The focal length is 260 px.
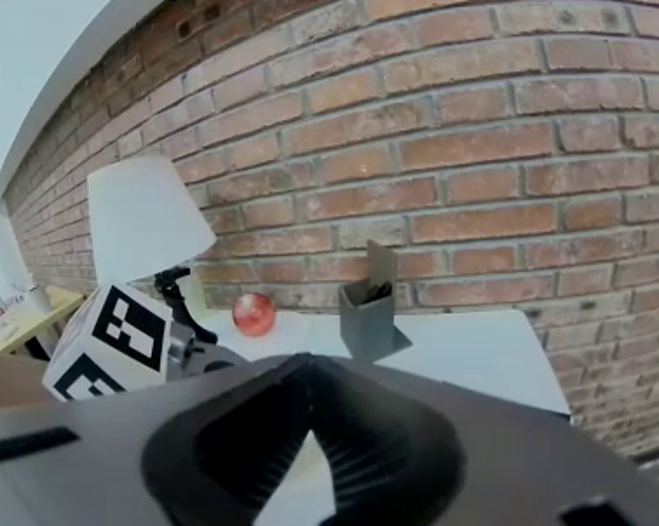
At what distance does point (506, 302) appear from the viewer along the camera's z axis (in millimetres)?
396

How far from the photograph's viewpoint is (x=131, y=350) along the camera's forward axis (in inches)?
5.54

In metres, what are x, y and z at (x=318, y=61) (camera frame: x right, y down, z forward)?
(-0.017, -0.304, 0.331)

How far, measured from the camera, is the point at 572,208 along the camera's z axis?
0.305 m

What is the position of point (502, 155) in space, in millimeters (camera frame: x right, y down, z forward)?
(245, -145, 312)

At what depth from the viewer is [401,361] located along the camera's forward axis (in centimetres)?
36.5

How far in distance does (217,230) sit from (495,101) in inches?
21.44

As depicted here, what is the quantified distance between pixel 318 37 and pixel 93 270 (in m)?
1.079

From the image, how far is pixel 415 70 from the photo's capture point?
0.300 m

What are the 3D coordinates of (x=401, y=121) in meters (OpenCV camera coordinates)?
(0.105, -0.201, 0.336)

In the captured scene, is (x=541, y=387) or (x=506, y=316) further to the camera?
(x=506, y=316)

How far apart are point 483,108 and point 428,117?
80 millimetres

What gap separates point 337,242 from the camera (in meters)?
0.449

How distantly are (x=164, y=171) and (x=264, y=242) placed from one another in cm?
21.9

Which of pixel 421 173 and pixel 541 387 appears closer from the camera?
pixel 541 387

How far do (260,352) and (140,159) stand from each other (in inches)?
14.46

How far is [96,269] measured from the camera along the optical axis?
13.21 inches

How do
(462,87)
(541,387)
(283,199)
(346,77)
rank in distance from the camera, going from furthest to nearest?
(283,199) → (346,77) → (462,87) → (541,387)

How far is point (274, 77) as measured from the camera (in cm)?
35.9

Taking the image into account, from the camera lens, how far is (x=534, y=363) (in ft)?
0.947

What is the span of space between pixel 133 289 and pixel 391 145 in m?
0.358

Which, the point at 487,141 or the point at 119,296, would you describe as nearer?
the point at 119,296

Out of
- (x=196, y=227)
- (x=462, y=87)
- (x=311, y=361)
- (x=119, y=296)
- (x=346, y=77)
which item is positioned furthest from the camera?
(x=196, y=227)
